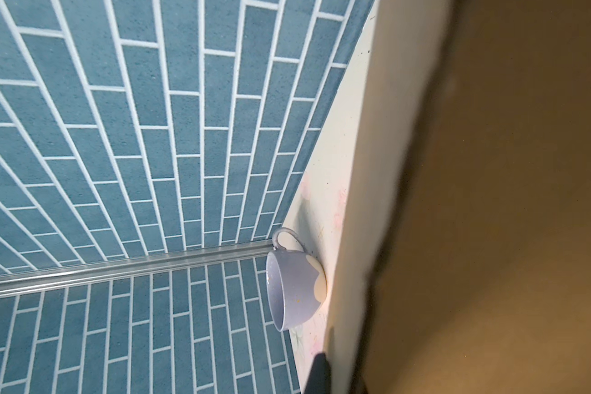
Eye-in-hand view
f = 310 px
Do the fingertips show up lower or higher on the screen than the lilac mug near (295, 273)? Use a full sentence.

The fingertips are lower in the image.

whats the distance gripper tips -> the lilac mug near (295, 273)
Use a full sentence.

From the fingertips, the distance to the lilac mug near (295, 273) comes to 14.9 inches.

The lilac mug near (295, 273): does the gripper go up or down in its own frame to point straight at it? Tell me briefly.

The gripper should go down.

